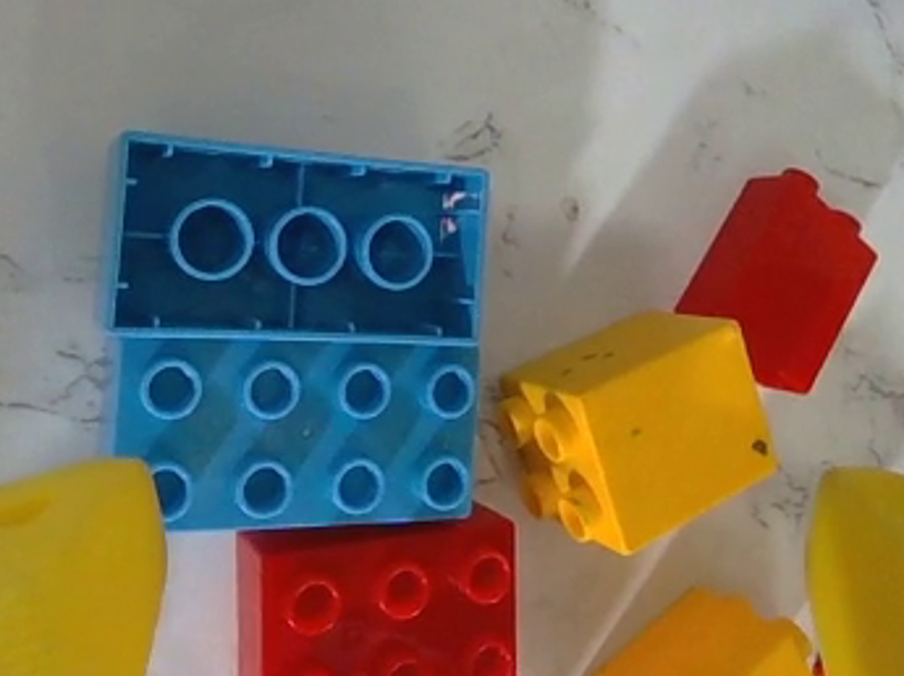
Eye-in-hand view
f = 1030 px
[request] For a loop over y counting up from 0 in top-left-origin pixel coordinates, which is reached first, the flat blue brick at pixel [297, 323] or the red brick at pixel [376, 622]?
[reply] the flat blue brick
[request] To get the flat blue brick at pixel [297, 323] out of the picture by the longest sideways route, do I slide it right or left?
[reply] right
